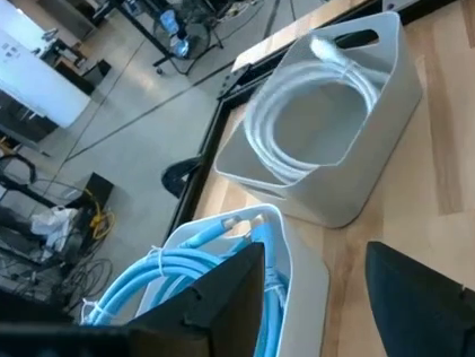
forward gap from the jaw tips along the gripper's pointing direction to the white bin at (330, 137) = 306 mm.
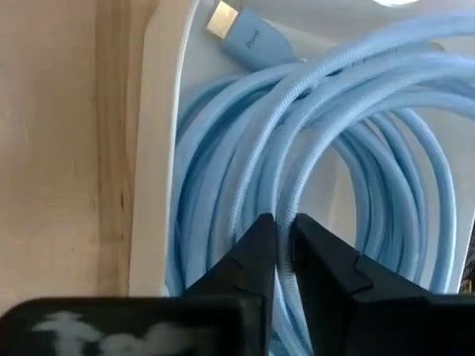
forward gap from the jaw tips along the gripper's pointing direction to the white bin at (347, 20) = 95 mm.
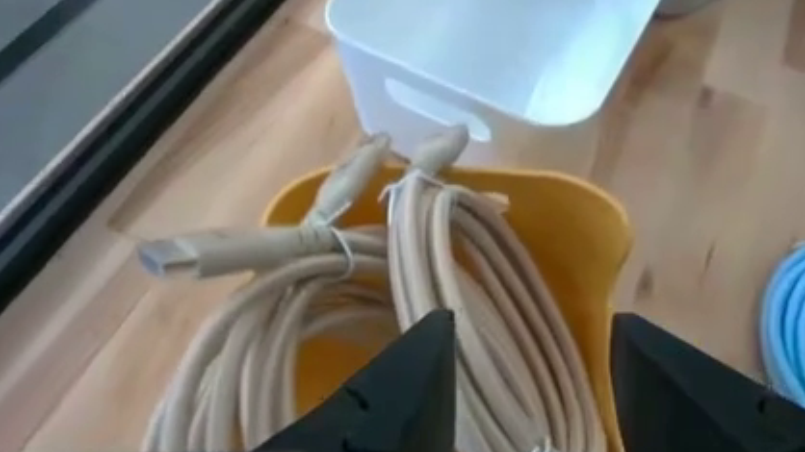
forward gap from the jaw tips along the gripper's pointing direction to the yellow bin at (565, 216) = 158 mm.
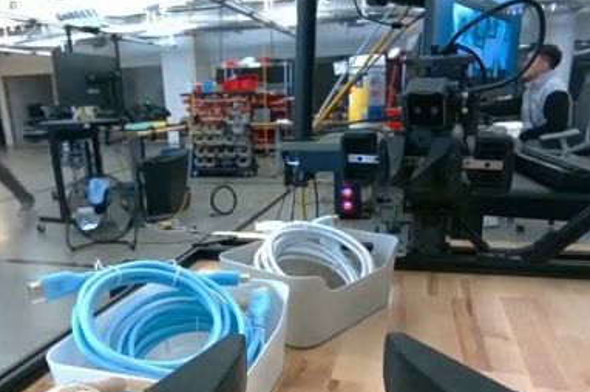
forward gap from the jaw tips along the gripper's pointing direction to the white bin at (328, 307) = 282 mm.
